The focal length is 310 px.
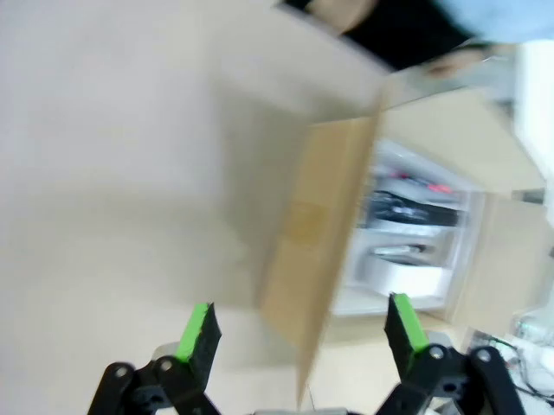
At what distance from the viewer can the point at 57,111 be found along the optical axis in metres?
0.24

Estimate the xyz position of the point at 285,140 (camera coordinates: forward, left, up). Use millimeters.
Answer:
(371, -3, 100)

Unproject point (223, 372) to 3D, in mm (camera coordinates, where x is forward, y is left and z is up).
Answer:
(397, 83, -208)

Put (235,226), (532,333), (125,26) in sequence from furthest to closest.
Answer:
(532,333)
(235,226)
(125,26)

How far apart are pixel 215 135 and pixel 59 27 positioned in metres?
0.22

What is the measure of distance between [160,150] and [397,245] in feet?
1.12

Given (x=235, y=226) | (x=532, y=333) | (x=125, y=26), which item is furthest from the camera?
(x=532, y=333)

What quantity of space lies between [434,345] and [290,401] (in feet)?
1.49

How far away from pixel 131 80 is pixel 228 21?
12.9cm

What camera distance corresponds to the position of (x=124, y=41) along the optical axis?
0.26 meters

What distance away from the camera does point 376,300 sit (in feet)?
1.45

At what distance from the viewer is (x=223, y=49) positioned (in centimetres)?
30.8

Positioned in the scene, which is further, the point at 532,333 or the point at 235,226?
the point at 532,333

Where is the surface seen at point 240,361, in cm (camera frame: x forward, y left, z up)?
(40.7, 6.0, -19.5)

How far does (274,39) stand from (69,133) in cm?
25.5

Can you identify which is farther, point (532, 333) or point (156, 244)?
point (532, 333)

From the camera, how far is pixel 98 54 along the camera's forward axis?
24.6 cm

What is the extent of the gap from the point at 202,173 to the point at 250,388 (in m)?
0.32

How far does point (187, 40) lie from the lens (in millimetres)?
286

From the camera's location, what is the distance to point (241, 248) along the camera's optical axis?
1.226 feet

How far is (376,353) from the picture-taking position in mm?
564

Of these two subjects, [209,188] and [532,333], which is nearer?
[209,188]

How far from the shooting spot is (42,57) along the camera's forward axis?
216 millimetres
